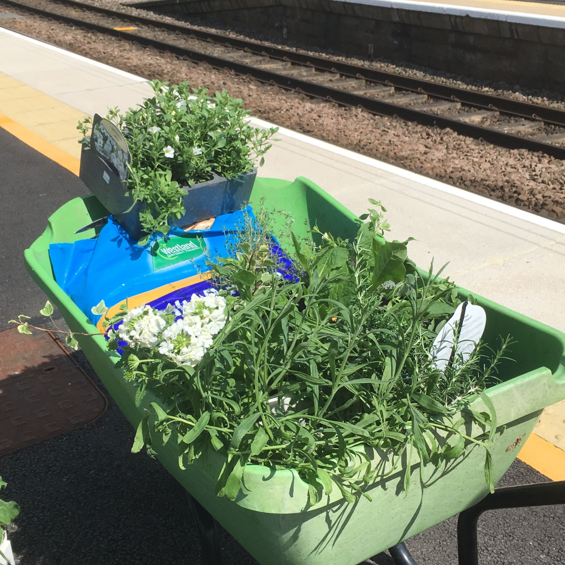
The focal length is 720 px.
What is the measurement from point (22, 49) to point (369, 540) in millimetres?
11963

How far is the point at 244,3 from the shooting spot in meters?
15.5

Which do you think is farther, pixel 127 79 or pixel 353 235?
pixel 127 79

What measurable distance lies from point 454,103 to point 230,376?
817 centimetres

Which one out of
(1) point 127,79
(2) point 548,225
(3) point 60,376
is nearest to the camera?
(3) point 60,376

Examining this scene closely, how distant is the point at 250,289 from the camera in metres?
1.82

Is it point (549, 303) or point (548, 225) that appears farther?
point (548, 225)

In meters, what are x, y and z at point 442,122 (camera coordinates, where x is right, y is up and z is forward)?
(1.82, 1.81, 8.21)

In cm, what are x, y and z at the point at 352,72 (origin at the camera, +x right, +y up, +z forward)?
(105, 314, 1086)

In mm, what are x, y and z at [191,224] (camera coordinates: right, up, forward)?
(-375, 239, 2970)

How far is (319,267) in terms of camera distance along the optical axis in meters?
1.90

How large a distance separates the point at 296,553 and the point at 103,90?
8.63 meters

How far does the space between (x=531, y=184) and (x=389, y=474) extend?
5488mm

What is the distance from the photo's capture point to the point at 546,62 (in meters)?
9.94

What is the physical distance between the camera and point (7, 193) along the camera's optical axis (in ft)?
20.7

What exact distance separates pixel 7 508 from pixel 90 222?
1.20 m

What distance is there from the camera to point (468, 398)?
1586 mm

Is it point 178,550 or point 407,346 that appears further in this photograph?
point 178,550

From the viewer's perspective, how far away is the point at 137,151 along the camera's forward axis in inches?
115

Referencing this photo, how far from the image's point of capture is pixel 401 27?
39.1 feet

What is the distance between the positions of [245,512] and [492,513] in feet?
5.44

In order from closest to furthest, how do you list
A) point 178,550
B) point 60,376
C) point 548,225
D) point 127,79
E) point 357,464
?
point 357,464
point 178,550
point 60,376
point 548,225
point 127,79

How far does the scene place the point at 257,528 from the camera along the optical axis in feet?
5.18
